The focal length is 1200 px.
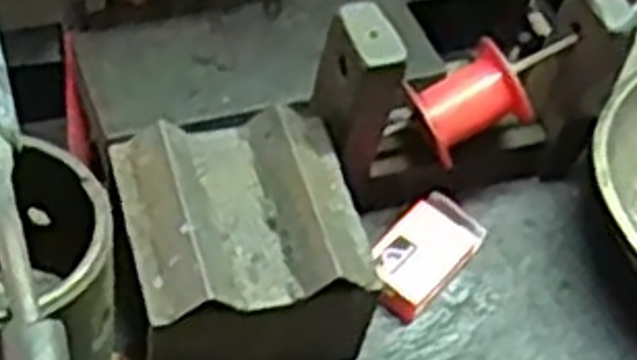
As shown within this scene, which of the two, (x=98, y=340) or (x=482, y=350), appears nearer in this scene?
(x=98, y=340)

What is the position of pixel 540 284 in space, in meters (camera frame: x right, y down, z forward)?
(0.127, 0.061, 0.715)

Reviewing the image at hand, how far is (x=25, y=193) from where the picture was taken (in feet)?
1.55

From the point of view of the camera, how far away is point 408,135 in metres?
0.71

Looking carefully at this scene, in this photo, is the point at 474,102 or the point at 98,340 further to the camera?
the point at 474,102

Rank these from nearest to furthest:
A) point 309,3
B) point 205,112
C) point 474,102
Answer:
point 474,102 → point 205,112 → point 309,3

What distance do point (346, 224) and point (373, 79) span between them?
76 mm

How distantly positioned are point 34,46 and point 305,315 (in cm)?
65.0

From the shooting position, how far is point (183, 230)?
0.60 meters

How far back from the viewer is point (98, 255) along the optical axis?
41.0cm

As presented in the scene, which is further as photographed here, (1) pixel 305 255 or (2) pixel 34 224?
(1) pixel 305 255

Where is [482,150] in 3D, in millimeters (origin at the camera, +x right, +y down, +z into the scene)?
(95, -17, 721)

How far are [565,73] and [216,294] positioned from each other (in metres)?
0.26

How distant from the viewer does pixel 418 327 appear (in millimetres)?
684

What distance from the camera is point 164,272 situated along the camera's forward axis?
58.7 centimetres

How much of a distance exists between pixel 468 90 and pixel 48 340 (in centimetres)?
36.4

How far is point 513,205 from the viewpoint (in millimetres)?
751

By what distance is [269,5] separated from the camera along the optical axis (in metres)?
1.10

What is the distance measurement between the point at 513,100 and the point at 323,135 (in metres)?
0.11

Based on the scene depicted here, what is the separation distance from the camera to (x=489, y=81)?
676 mm

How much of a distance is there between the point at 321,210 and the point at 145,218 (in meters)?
0.09

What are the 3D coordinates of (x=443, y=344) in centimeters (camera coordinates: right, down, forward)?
(6.9, 9.2, 68.3)

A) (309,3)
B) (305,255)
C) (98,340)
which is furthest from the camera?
(309,3)
